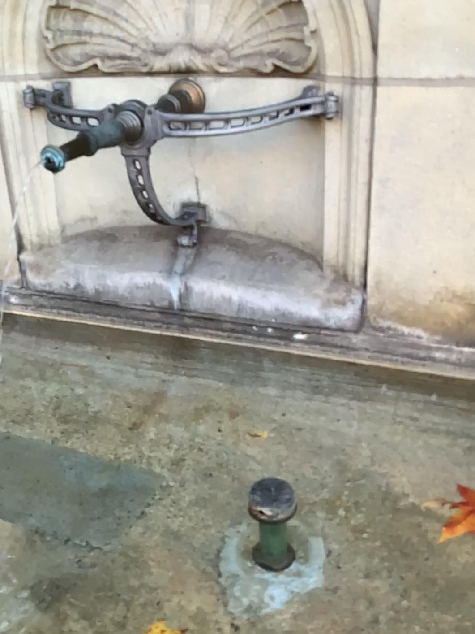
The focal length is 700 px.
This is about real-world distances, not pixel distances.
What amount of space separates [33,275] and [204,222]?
50 cm

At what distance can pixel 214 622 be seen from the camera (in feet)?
3.47

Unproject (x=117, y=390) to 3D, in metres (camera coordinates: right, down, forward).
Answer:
(-0.33, 0.20, 1.96)

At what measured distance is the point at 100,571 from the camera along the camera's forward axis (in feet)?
3.69

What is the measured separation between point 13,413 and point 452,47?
4.83 ft

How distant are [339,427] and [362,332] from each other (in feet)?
0.72

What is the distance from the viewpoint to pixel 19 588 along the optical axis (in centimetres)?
108

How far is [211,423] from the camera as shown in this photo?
1895 mm

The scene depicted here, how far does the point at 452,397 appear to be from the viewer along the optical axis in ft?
5.31

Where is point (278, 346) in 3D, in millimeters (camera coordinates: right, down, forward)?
(99, 71, 1709)

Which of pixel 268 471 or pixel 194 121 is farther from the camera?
pixel 268 471

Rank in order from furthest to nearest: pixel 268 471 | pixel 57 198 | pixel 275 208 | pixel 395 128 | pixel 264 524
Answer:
pixel 57 198 → pixel 275 208 → pixel 268 471 → pixel 395 128 → pixel 264 524

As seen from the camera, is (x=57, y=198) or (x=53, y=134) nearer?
(x=53, y=134)

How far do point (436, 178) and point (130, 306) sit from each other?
82cm

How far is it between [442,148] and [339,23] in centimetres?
32

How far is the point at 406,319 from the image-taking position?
1561mm

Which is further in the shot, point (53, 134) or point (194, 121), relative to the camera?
point (53, 134)

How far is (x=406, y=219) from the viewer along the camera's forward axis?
1465 mm

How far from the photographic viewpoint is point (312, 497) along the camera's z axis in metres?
1.37

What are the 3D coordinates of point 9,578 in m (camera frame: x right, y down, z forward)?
(-0.35, 0.40, 1.10)

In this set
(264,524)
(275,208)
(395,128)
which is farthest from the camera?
(275,208)

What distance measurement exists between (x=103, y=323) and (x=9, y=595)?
2.90 ft

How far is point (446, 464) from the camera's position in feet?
4.67
